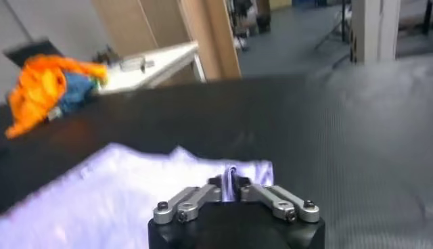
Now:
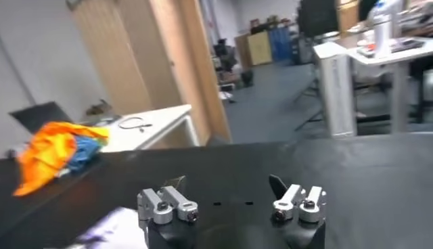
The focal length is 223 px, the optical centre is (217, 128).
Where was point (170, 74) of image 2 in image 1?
[177, 10]
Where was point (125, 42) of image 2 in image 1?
out of view
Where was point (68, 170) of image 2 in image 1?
[60, 111]
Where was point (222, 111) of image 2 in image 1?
[235, 56]
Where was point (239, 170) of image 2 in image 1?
[254, 104]
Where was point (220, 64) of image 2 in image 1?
[233, 7]
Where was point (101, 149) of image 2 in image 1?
[96, 90]
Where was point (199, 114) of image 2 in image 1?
[210, 60]
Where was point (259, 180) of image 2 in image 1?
[282, 115]
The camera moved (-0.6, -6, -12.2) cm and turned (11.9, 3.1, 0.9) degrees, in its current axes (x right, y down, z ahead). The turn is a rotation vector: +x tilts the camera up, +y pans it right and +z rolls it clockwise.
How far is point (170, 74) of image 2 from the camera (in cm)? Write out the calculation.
Match in image 1: (177, 10)
Lens distortion: small
Corrected for the turn = (177, 10) rotated by (-11.9, -3.1, -0.9) degrees = (167, 64)
Shift in y = 64 − 74 = -10 px
Pixels from centre = 64 − 128 = -64 px
Depth = (focal length × move down − pixels from centre × move ahead) ÷ shift = (223 × (-6) − (-64) × (-12.2)) ÷ (-10) = (-1338 − 780.8) ÷ (-10) = -2118.8 ÷ (-10) = 211.9 cm
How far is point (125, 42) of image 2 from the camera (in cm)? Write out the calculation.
Match in image 1: out of view, so can't triangulate
Depth by eye ≈ 222.7 cm
